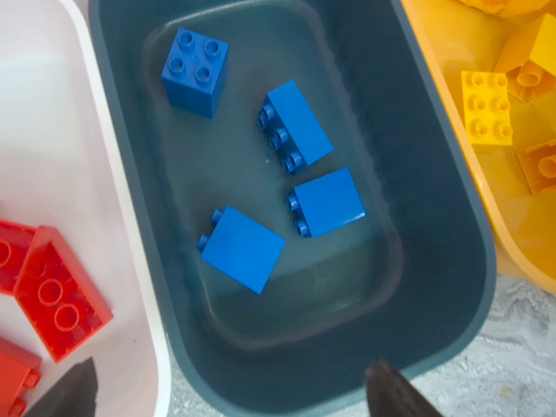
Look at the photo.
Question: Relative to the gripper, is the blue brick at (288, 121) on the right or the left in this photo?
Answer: right

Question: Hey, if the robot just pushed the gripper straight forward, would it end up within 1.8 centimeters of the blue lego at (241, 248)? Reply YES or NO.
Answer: NO

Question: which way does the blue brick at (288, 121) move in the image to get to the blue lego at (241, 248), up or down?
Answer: down

